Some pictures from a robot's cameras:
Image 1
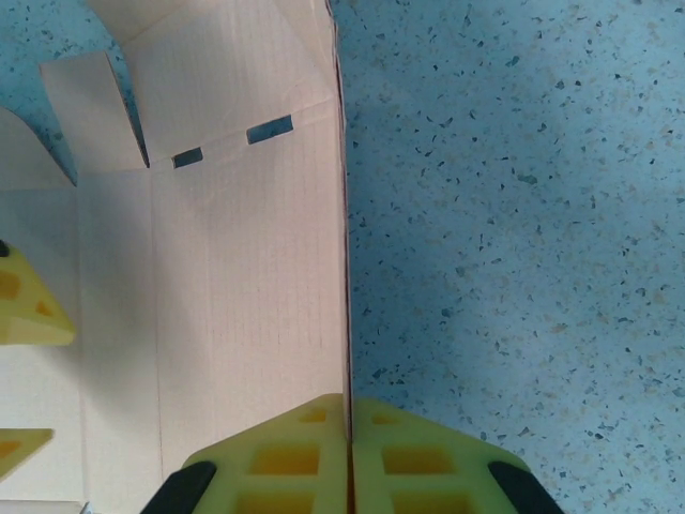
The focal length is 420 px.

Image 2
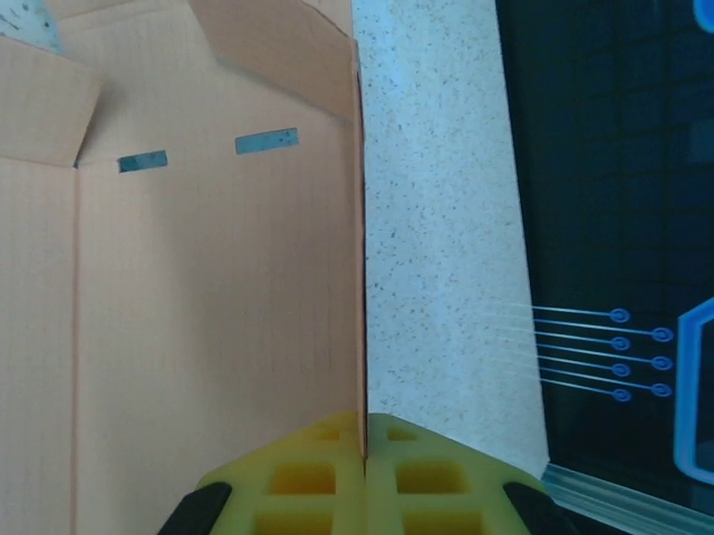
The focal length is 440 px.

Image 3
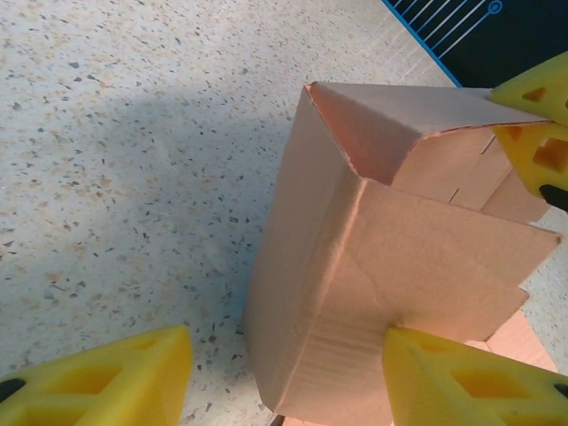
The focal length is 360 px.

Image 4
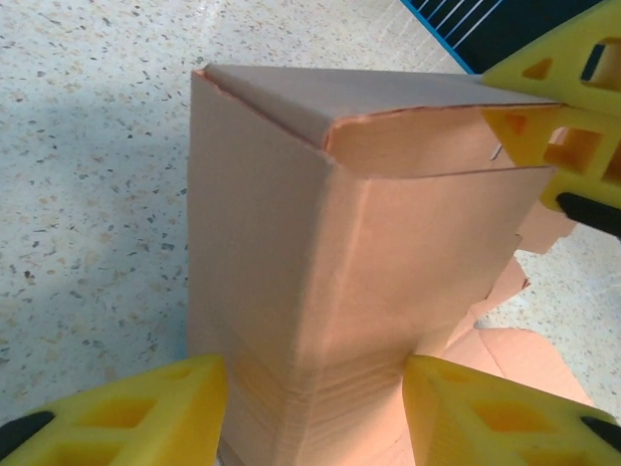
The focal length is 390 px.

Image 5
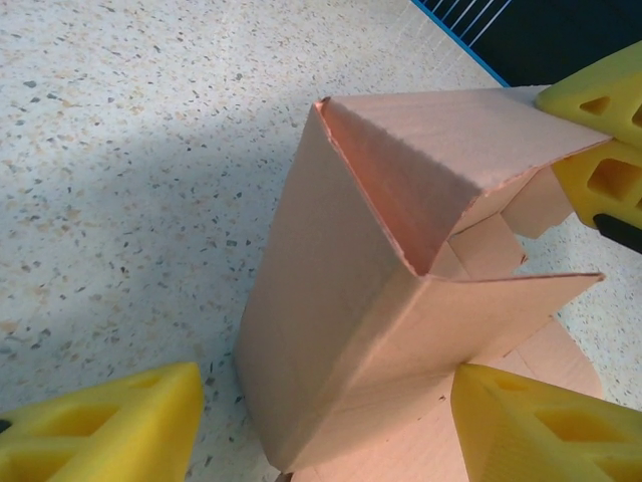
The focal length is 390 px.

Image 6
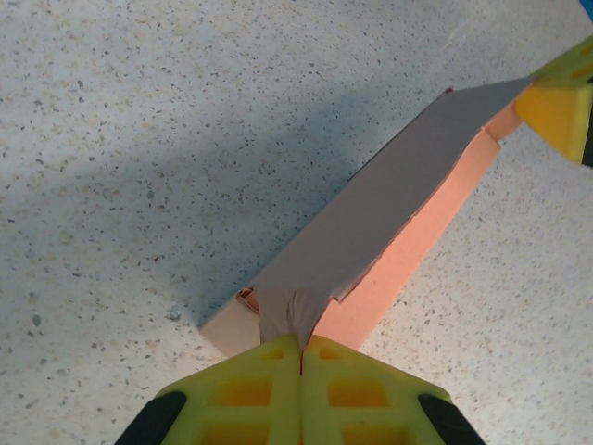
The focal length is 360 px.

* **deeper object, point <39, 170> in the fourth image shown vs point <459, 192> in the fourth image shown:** point <39, 170> in the fourth image shown
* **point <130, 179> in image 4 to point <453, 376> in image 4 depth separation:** 7.5 cm
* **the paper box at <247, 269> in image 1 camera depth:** 16.4 cm
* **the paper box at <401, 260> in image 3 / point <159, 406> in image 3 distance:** 6.0 cm
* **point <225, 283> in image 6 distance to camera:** 21.3 cm
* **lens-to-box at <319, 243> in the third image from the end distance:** 5.8 cm
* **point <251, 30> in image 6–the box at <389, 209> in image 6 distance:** 22.7 cm
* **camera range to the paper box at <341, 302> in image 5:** 7.3 cm
